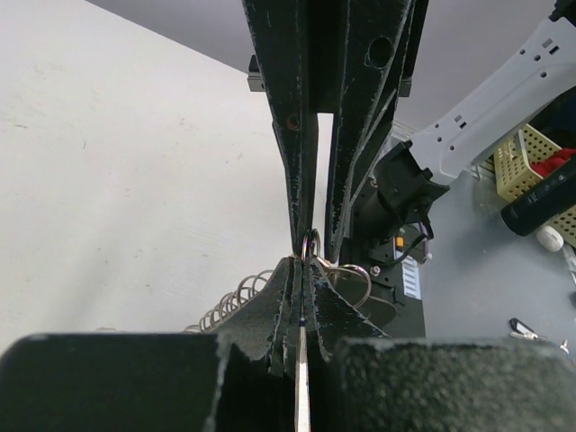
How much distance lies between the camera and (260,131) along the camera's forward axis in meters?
0.612

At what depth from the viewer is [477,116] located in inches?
16.53

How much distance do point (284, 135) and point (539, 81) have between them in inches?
13.91

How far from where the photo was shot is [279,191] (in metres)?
0.555

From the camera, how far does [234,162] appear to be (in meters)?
0.554

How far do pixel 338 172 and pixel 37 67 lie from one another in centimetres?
53.7

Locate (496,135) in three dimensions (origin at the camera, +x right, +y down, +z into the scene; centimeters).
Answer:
(23.3, -9.0, 42.4)

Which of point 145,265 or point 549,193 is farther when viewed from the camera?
point 549,193

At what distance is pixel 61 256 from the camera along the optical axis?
0.393m

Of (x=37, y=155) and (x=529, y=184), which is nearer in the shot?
(x=37, y=155)

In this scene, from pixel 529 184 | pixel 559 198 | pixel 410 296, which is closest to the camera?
pixel 410 296

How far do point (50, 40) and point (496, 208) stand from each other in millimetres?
804

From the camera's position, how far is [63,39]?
1.853ft

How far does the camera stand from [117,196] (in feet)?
1.489

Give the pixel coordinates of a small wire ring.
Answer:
[310,241]

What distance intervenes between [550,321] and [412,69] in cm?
63.3

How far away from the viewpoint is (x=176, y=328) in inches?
15.47

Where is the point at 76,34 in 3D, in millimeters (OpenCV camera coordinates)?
(-308, -264, 579)
